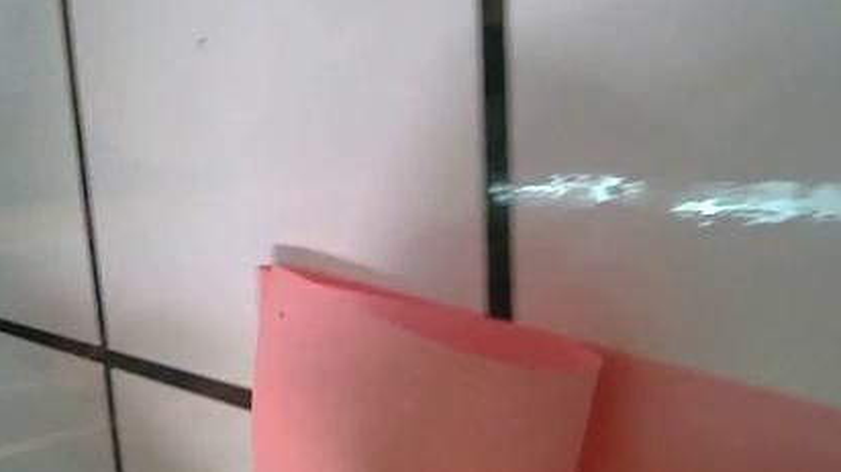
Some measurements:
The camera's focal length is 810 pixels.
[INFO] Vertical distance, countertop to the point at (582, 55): 0 mm
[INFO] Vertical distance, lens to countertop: 76 mm
